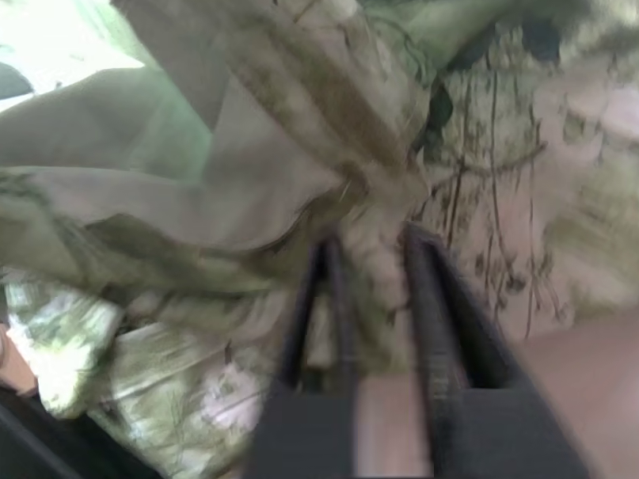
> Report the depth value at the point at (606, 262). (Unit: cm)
~19.9 cm
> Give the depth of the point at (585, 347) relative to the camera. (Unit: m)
~0.239 m
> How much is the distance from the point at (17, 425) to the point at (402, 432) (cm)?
~30.5 cm
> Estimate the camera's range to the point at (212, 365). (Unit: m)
~0.315 m
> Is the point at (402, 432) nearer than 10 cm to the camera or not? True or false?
false
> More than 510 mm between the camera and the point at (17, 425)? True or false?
false
